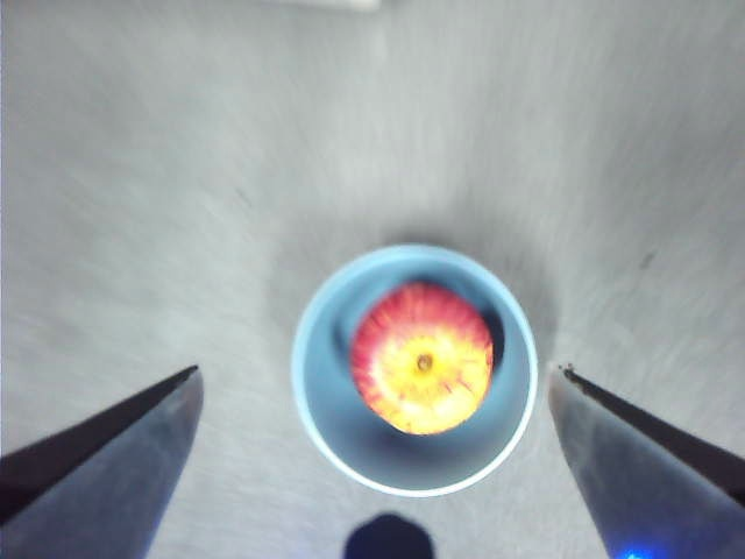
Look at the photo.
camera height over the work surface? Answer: 13.3 inches
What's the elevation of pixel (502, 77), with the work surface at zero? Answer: 0.0 inches
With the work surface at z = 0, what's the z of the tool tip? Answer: 8.0 inches
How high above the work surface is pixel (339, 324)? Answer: 1.4 inches
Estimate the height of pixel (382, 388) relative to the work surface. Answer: 2.3 inches
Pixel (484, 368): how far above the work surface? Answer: 2.3 inches
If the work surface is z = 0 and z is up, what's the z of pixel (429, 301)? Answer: 2.3 inches
